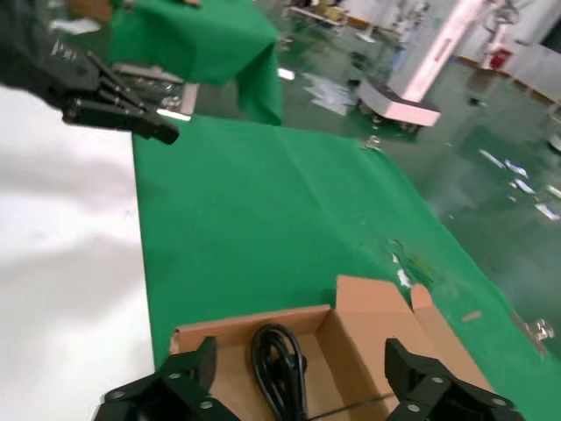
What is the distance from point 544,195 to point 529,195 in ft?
0.790

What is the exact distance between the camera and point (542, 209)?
2.836m

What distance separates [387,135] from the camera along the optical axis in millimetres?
2884

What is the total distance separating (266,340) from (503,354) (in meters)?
0.378

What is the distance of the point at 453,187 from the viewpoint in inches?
102.82

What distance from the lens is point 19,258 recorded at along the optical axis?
36.4 cm

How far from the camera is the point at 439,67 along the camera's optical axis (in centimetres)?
265.6

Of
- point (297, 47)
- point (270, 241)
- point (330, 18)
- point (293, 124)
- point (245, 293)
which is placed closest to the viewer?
point (245, 293)

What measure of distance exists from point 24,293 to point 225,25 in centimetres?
116.4

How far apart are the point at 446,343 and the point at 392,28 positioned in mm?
5656

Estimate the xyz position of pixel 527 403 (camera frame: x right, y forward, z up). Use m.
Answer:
(0.325, 0.451, -0.254)

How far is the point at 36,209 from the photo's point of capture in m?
0.416

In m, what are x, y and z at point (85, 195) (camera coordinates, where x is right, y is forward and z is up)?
(-0.265, 0.459, 0.023)

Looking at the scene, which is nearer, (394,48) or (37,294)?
(37,294)

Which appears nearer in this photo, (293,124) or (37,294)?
(37,294)

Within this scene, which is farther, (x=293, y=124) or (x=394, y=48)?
(x=394, y=48)

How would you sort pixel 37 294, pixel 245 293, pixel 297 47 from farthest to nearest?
pixel 297 47 > pixel 245 293 > pixel 37 294

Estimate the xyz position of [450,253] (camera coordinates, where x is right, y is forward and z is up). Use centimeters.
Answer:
(31.4, 63.9, -7.6)

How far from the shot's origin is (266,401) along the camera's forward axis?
1.138ft

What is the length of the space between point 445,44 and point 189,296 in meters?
2.825

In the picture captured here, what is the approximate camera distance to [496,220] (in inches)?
96.81

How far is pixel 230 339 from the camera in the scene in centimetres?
36.1

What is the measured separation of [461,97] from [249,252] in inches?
198.81
